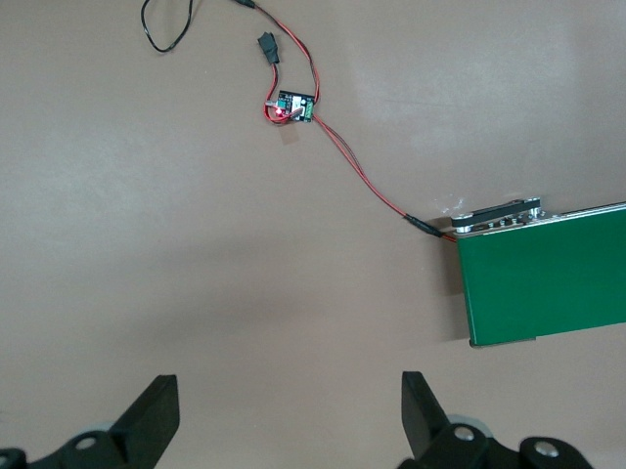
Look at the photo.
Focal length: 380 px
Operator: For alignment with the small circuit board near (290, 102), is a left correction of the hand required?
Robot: yes
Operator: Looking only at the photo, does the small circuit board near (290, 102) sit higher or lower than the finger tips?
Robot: higher
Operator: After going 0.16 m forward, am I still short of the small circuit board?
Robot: yes
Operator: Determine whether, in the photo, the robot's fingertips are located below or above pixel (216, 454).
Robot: above
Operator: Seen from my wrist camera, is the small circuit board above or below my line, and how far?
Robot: up: 0.22 m
